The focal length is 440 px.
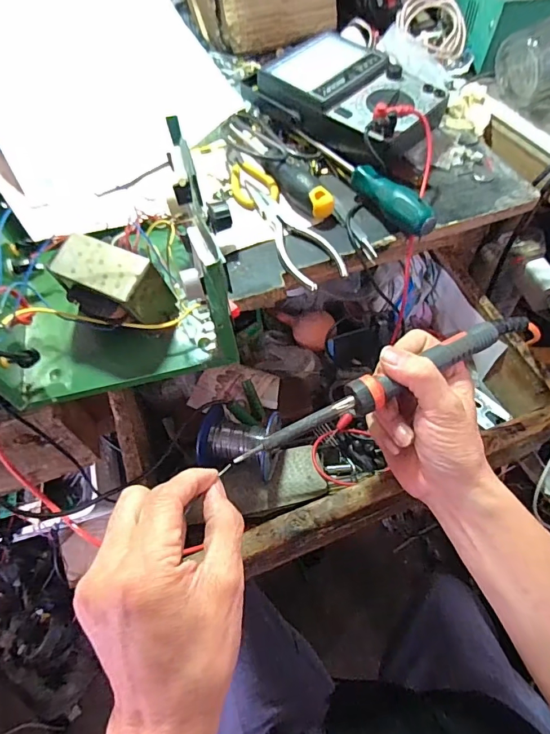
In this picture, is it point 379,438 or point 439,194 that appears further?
point 439,194

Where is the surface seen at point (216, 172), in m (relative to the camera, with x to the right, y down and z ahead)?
(-0.061, -0.200, 0.456)

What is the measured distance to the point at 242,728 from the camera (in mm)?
452

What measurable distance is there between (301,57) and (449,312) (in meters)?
0.314

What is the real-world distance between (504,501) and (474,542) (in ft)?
0.122

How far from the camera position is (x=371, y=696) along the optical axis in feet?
1.668

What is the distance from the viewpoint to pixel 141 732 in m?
0.216

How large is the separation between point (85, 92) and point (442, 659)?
75.3 centimetres

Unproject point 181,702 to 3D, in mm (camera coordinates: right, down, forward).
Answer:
(-45, 160, 211)

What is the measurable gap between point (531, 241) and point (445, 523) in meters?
0.370

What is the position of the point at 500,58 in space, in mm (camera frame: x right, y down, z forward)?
(242, -331, 475)

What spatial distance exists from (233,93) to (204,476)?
16.94 inches

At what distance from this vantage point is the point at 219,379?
1.551ft

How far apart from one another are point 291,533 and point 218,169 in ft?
1.183

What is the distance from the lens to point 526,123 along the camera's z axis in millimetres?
462

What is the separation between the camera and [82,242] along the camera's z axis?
309 millimetres

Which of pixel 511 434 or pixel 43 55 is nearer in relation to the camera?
pixel 511 434

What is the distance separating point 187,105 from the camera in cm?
48.8

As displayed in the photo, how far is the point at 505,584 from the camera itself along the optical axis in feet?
1.032

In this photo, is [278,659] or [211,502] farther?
[278,659]

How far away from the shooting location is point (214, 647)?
8.72 inches

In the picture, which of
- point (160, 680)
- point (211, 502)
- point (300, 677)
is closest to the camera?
point (160, 680)

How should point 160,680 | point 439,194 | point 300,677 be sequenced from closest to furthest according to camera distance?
point 160,680 < point 439,194 < point 300,677
